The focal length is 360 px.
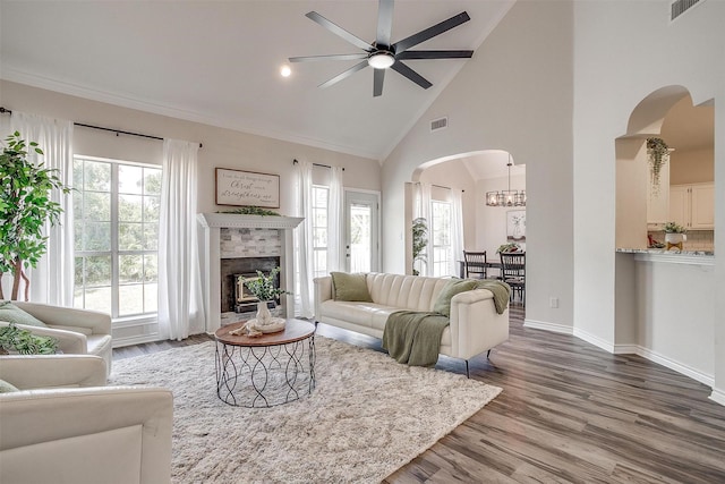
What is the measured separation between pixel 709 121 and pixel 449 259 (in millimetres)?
5230

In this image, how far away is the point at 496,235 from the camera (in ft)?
30.8

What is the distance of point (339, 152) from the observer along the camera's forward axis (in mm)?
6656

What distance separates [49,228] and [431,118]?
5528 mm

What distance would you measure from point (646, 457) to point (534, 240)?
3.26m

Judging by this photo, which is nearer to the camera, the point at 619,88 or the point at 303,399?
the point at 303,399

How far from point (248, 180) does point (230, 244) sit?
1004mm

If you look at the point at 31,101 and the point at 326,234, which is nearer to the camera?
the point at 31,101

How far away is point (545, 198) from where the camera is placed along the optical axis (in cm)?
490

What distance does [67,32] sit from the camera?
3.59 meters

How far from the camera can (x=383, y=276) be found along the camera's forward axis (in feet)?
15.8

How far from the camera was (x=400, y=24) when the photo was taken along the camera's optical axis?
473cm

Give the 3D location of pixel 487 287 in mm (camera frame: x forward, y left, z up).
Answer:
(3643, -1271, -460)

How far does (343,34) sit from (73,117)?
3.22 m

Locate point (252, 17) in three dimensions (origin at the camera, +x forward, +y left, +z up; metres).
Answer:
(4.04, 1.24, 2.52)

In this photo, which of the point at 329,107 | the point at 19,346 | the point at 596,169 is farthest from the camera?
the point at 329,107

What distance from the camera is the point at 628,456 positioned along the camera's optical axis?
2.11 meters

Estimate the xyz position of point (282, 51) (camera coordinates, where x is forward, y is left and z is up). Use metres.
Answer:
(4.57, 1.02, 2.42)

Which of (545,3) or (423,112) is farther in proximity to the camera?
(423,112)

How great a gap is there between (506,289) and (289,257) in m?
3.30

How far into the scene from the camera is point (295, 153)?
6.02m

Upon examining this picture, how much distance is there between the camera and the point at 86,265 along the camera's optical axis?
4.25 m

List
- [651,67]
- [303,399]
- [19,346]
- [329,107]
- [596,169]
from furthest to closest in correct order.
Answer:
[329,107], [596,169], [651,67], [303,399], [19,346]
